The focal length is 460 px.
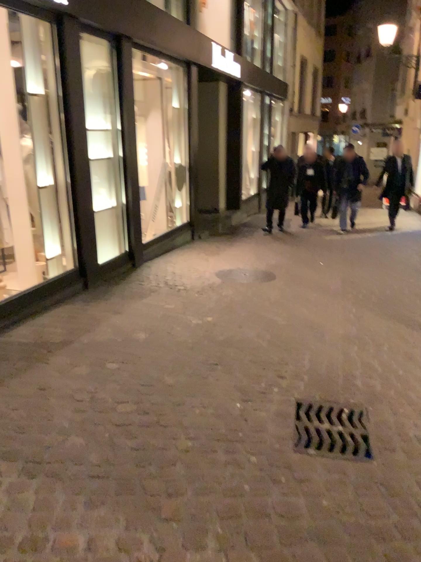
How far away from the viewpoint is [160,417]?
2434 millimetres

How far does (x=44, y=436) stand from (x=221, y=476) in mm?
887

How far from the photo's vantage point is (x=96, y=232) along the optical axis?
476 centimetres

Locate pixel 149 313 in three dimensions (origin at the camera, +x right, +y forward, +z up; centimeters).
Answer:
(-52, 399, -34)

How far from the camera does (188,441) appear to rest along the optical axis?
2232mm

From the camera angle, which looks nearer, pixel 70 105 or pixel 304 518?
pixel 304 518

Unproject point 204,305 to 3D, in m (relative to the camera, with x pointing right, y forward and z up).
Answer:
(-0.05, 4.25, -0.28)

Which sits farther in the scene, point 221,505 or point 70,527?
point 221,505

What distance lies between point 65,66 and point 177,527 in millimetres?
3933

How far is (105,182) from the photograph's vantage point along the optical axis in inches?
189

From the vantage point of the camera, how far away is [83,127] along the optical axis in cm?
438

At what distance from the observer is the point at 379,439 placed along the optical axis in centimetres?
231

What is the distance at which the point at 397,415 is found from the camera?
8.27 feet

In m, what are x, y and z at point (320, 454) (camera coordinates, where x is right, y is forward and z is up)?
(0.52, 2.18, -0.84)

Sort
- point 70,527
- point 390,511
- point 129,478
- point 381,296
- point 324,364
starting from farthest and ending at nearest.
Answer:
point 381,296
point 324,364
point 129,478
point 390,511
point 70,527

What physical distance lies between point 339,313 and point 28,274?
9.16 feet

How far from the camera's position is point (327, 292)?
15.6 feet

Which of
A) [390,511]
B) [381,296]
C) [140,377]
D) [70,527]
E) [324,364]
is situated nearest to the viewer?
[70,527]

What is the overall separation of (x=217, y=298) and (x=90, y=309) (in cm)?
118

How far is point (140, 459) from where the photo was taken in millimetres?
2086

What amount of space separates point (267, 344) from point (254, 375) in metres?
0.52

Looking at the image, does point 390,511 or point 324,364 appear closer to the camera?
point 390,511

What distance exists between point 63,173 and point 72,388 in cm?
242
